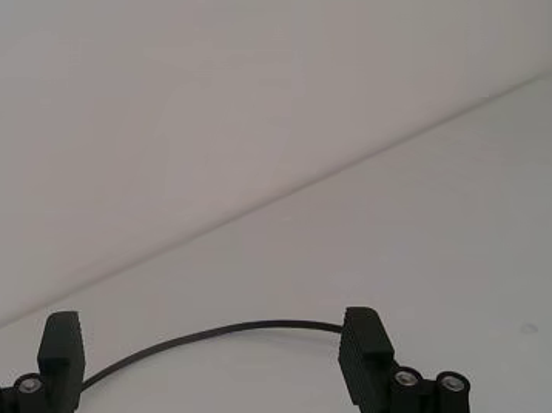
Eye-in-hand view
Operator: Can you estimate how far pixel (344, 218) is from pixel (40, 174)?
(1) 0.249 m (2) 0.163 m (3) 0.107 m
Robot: 1
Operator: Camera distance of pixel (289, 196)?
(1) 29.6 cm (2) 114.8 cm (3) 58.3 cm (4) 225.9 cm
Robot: 3
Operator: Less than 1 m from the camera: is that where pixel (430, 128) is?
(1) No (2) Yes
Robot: 2
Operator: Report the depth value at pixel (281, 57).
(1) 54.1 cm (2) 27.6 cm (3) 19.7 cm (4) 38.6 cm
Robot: 1
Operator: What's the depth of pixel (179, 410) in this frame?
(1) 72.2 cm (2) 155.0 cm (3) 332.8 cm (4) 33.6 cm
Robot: 4
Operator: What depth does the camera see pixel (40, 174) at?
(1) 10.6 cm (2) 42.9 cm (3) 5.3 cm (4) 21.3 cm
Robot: 2
